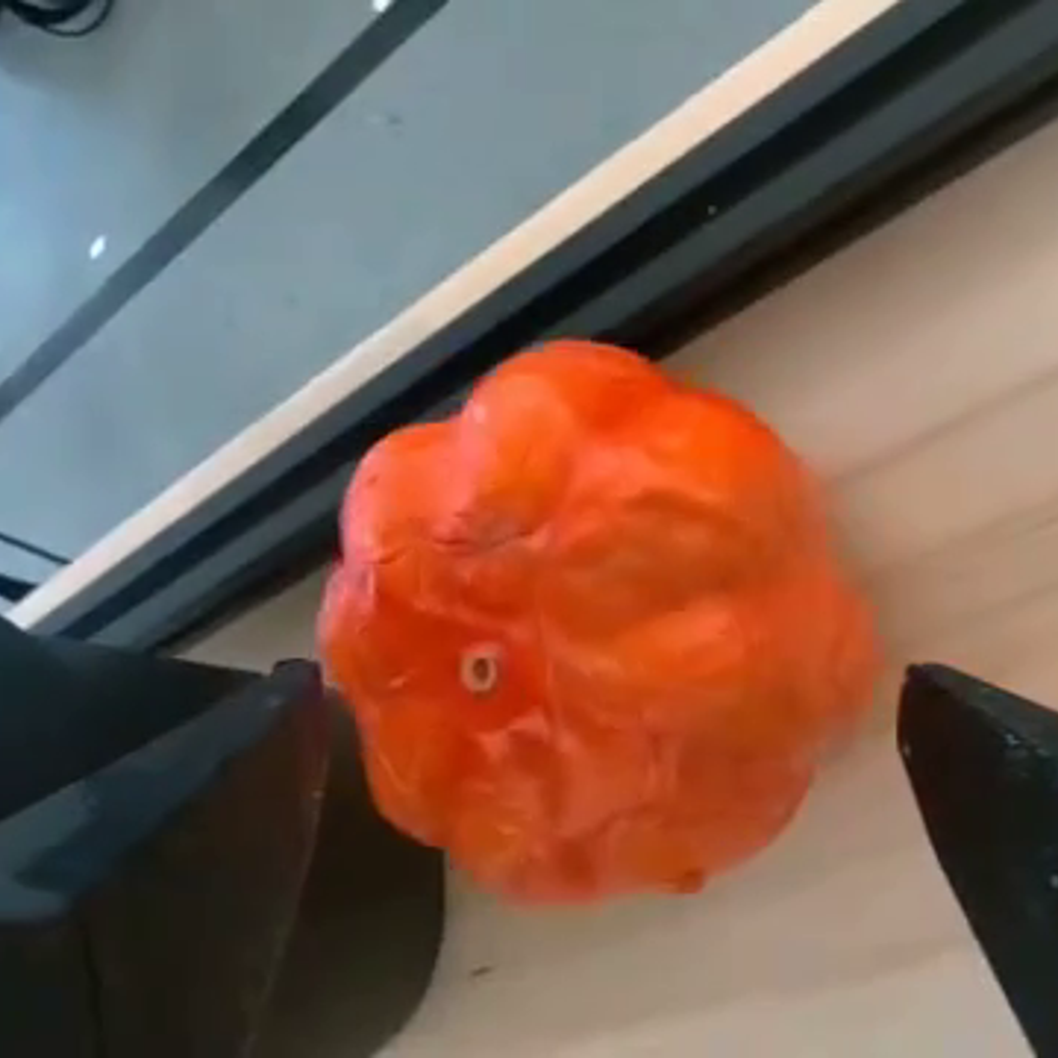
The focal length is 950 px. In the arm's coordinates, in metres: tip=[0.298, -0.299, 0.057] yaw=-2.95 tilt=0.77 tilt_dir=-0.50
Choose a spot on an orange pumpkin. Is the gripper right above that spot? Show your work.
Orange pumpkin: at (598, 648)
Going straight down, the gripper lands at: (637, 695)
Error right in the picture ≈ -0.005 m
Error up in the picture ≈ 0.006 m
Picture right, in the arm's axes = (cos(yaw), sin(yaw)) = (cos(-2.95), sin(-2.95)) = (-0.982, -0.190)
Picture up, in the arm's axes = (-sin(yaw), cos(yaw)) = (0.190, -0.982)
Move = error right × picture right + error up × picture up = -0.005 × (-0.982, -0.190) + 0.006 × (0.190, -0.982) = (0.006, -0.005) m
New position = tip + move = (0.298, -0.299) + (0.006, -0.005) = (0.304, -0.304) m
Length of the move = √(0.006² + (-0.005)²) = 0.008 m
Lined up (within 0.02 m)? 0.008 < 0.02, so yes
